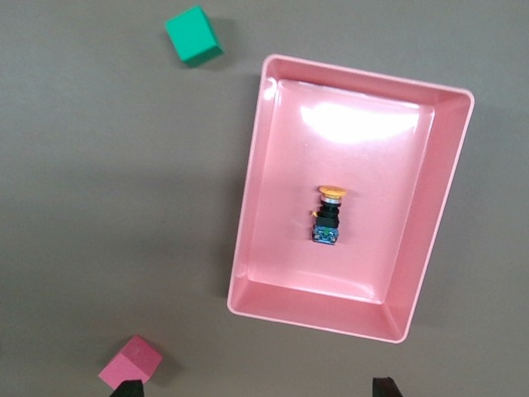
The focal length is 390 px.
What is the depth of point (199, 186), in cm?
57.3
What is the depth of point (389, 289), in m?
0.590
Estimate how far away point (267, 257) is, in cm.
59.6
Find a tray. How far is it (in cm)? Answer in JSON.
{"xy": [362, 79], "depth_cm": 45.5}
